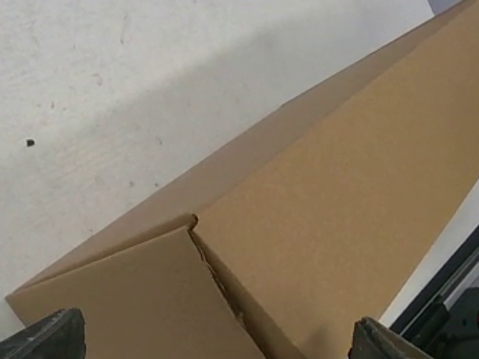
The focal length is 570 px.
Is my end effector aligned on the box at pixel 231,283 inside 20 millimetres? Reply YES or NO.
YES
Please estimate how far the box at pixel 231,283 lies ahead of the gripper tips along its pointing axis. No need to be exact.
1 centimetre
